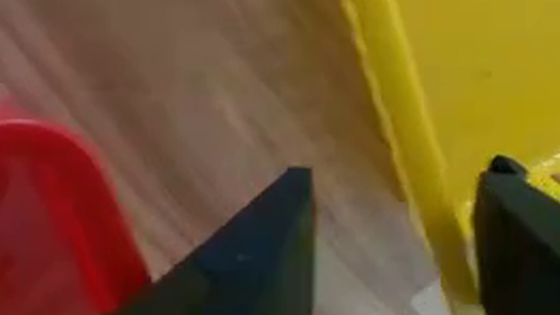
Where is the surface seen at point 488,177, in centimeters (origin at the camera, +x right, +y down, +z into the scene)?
(3.1, 0.3, 10.0)

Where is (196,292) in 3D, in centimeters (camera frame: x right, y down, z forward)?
(-0.8, 1.3, 6.8)

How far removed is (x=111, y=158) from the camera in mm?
143

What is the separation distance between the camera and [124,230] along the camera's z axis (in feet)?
0.461

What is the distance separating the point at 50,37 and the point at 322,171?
0.065m

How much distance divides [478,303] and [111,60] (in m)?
0.080

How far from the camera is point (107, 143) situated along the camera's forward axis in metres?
0.141

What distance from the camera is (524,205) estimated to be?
0.088 metres

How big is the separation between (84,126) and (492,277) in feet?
0.273

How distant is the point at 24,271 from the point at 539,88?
120 millimetres

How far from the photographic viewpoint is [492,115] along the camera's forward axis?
16.0 centimetres

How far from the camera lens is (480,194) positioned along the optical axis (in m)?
0.099

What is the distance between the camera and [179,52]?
0.138m

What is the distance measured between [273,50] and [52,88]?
0.144ft

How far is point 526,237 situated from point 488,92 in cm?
8.2

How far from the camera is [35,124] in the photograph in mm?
125

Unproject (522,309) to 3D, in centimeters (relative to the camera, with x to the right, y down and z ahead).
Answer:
(3.0, 1.8, 8.5)

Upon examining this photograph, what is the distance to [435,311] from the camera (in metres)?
0.182
